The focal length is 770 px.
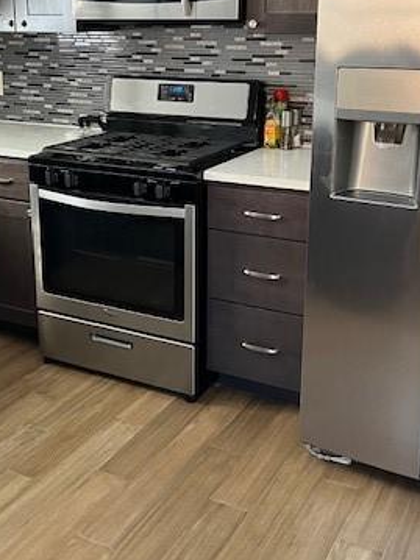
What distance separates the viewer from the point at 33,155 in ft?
9.93

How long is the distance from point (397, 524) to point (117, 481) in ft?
2.82

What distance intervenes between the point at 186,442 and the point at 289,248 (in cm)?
76

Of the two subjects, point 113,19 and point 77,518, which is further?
point 113,19

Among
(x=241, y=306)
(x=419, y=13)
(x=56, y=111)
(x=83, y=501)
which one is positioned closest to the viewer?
(x=419, y=13)

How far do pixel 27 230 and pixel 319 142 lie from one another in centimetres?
146

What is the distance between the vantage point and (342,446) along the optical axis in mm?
2563

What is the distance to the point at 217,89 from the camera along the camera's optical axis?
3.19 metres

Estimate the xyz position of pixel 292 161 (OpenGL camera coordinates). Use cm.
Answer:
(31, 44, -288)

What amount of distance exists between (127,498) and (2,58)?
7.76 ft

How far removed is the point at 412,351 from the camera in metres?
2.34

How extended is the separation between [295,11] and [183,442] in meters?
1.59

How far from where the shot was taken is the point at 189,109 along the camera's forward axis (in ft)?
10.7

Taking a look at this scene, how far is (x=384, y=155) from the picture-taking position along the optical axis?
2.28 metres

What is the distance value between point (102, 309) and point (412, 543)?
140 centimetres

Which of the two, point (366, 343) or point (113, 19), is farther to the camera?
point (113, 19)

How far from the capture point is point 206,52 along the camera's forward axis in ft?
10.7

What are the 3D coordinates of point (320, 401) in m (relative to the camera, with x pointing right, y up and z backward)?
(0.36, -0.39, -2.56)

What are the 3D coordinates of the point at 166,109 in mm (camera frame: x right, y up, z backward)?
(-189, 739, -3306)

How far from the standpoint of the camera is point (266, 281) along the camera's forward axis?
9.10ft

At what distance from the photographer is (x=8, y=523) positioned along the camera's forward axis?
7.55 ft

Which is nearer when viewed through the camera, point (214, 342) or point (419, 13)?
point (419, 13)

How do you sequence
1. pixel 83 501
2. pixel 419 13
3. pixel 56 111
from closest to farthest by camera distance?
1. pixel 419 13
2. pixel 83 501
3. pixel 56 111
